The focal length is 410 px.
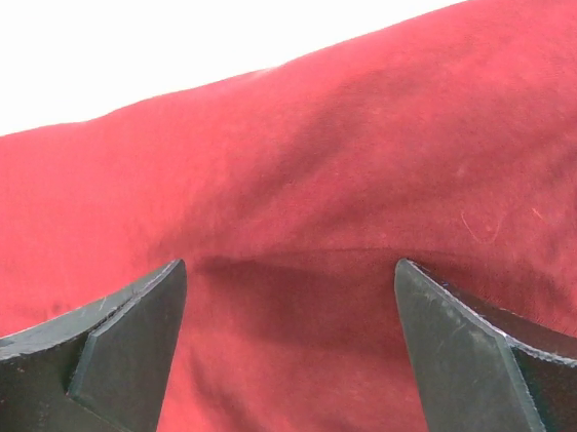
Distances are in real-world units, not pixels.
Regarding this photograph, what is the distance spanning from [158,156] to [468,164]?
11.5 cm

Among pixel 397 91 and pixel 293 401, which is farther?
pixel 293 401

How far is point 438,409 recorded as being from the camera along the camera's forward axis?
0.105m

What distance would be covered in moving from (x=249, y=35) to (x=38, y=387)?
13.4 centimetres

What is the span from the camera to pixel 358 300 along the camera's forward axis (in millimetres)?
144

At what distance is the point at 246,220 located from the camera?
15.1cm

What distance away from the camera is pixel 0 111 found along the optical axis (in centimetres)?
19.0

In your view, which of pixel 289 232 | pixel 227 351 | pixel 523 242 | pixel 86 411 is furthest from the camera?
pixel 227 351

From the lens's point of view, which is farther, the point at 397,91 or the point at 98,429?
the point at 397,91

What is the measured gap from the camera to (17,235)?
193mm

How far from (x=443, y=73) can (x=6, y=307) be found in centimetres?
22.7

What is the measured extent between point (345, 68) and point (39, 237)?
158 mm

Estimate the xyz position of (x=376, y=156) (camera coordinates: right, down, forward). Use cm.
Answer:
(2.9, -2.0, 13.3)

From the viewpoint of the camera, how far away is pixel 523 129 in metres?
0.120

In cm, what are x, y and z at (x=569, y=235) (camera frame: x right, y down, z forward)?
(8.6, 0.6, 12.1)

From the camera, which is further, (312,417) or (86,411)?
(312,417)

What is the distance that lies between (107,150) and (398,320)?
0.136m

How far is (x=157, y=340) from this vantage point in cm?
11.7

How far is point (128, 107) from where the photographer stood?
0.551 feet

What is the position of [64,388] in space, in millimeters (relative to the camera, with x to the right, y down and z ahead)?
(-40, 31, 71)

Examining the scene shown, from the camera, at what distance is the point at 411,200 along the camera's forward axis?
0.434 ft

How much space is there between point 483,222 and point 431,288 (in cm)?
3.1

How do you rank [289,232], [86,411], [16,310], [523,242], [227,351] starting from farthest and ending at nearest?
[16,310]
[227,351]
[289,232]
[523,242]
[86,411]
